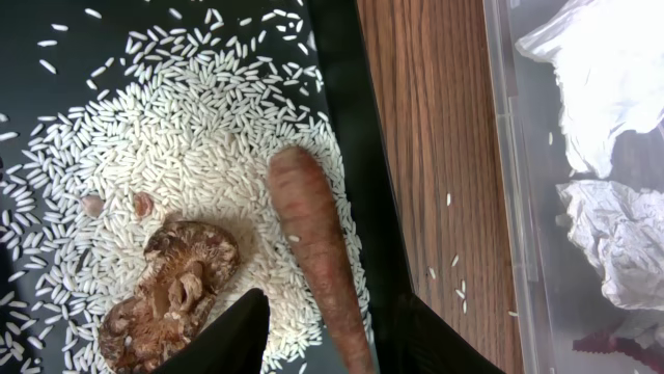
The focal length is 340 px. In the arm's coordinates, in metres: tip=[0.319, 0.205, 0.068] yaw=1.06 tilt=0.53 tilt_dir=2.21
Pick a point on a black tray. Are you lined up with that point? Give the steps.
Black tray: at (37, 94)
Where the gripper would land: (299, 264)
Offset right in the picture ≈ -0.111 m
Offset up in the picture ≈ 0.073 m
Picture right, in the arm's axes = (cos(yaw), sin(yaw)) = (cos(1.06), sin(1.06)) = (0.489, 0.872)
Picture up, in the arm's axes = (-sin(yaw), cos(yaw)) = (-0.872, 0.489)
Move = offset right * picture right + offset up * picture up = -0.111 * (0.489, 0.872) + 0.073 * (-0.872, 0.489) = (-0.118, -0.061) m
Goal = tip + move = (0.319, 0.205) + (-0.118, -0.061) = (0.201, 0.144) m
Distance to move = sqrt((-0.118)^2 + (-0.061)^2) = 0.133 m
Lined up (within 0.02 m)? 0.133 >= 0.02, so no
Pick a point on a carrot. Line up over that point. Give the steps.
Carrot: at (303, 201)
Where the gripper would land: (299, 264)
Offset right in the picture ≈ 0.001 m
Offset up in the picture ≈ 0.029 m
Picture right, in the arm's axes = (cos(yaw), sin(yaw)) = (cos(1.06), sin(1.06)) = (0.489, 0.872)
Picture up, in the arm's axes = (-sin(yaw), cos(yaw)) = (-0.872, 0.489)
Move = offset right * picture right + offset up * picture up = 0.001 * (0.489, 0.872) + 0.029 * (-0.872, 0.489) = (-0.025, 0.015) m
Goal = tip + move = (0.319, 0.205) + (-0.025, 0.015) = (0.294, 0.220) m
Distance to move = sqrt((-0.025)^2 + 0.015^2) = 0.029 m
Lined up before the move (within 0.02 m)? 0.029 >= 0.02, so no
